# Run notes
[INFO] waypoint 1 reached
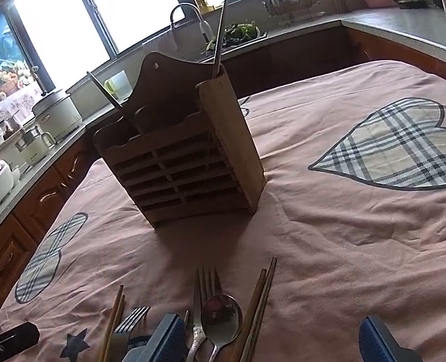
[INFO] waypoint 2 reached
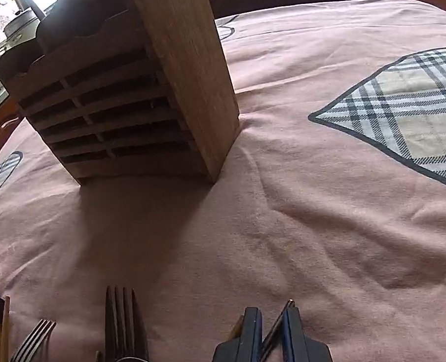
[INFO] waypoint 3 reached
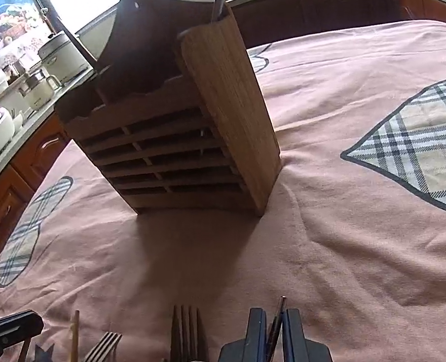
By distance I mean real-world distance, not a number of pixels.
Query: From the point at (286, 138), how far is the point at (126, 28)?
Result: Around 0.175 m.
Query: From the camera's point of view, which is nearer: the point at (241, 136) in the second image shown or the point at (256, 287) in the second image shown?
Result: The point at (256, 287) in the second image shown.
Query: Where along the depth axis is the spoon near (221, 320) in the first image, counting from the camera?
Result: Around 0.195 m.
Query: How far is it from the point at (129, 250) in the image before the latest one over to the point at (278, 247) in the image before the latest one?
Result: Around 0.090 m.
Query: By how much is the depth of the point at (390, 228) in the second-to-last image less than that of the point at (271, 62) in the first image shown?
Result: 1.199 m.
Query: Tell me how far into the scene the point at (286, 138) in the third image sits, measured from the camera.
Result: Around 0.278 m.
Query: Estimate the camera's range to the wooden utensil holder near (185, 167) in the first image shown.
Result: Around 0.301 m.
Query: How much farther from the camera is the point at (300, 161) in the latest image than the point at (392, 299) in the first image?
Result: 0.095 m.
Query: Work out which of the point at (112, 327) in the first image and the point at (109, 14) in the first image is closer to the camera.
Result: The point at (112, 327) in the first image.
